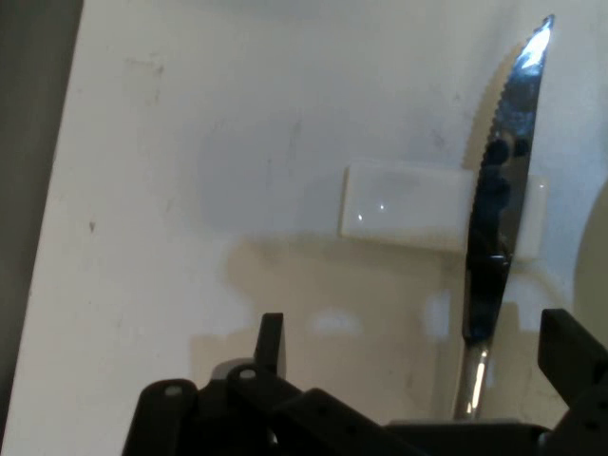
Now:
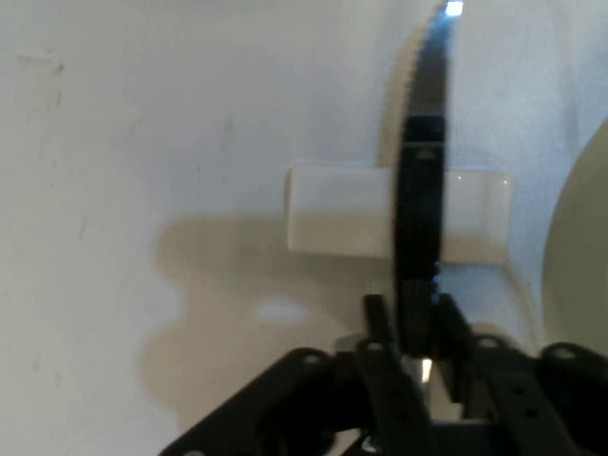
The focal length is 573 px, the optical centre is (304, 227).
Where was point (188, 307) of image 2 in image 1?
[252, 281]
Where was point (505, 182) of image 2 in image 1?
[542, 187]
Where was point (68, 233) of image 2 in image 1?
[156, 211]
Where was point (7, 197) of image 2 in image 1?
[108, 177]
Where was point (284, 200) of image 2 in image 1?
[341, 193]
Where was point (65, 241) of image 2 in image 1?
[153, 218]
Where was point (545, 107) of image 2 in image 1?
[584, 122]
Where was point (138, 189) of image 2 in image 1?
[217, 177]
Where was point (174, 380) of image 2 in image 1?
[235, 344]
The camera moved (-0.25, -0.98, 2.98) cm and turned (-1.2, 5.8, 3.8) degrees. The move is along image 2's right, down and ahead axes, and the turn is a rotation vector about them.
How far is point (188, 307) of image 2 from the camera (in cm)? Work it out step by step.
Same point in image 1: (252, 281)
Lens distortion: small
Without the rotation = (252, 281) rotated by (1.2, -5.8, -3.8) degrees = (196, 275)
Disparity in y = 275 − 307 = -32 px
Pixels from centre = 275 − 227 = 48 px
Depth = (focal length × move down − pixels from centre × move ahead) ÷ disparity = (573 × (-0.98) − 48 × 2.98) ÷ (-32) = (-561.54 − 143.04) ÷ (-32) = -704.58 ÷ (-32) = 22.0 cm
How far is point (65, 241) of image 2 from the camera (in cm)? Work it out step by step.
Same point in image 1: (153, 218)
Lens distortion: small
Without the rotation = (153, 218) rotated by (1.2, -5.8, -3.8) degrees = (88, 218)
Disparity in x = 88 − 65 = 23 px
Pixels from centre = 88 − 304 = -216 px
Depth = (focal length × move right − pixels from centre × move ahead) ÷ disparity = (573 × (-0.25) − (-216) × 2.98) ÷ 23 = (-143.25 − (-643.68)) ÷ 23 = 500.43 ÷ 23 = 21.8 cm
